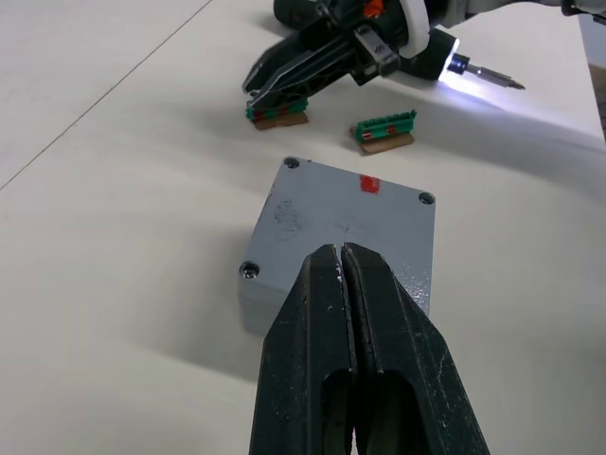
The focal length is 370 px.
Question: For this image, determine the depth of the lid at <355, 223>.
Answer: 16.2 centimeters.

Question: Tell me how far into the scene the electric screwdriver at <463, 68> sits, measured from the camera.
Answer: 33.5 centimeters.

Question: Hey, which is nearer the camera, the spot at pixel <133, 97> or the spot at pixel <351, 199>?
Answer: The spot at pixel <351, 199>.

Question: At what distance from the camera does the spot at pixel <278, 181> appear?
Answer: 16.9 centimeters.

Question: Is the spot at pixel <377, 268> more remote from the camera than the spot at pixel <495, 124>? Answer yes or no.
Answer: No.

Question: At what distance from the camera does the spot at pixel <328, 169> appear?
Answer: 17.7 centimeters.

Question: What's the distance between the electric screwdriver at <463, 68> and the lid at <355, 223>?
Answer: 25.5 centimeters.

Question: How far is the spot at pixel <398, 83> from where the picture was taken?
Answer: 34.7 centimeters.

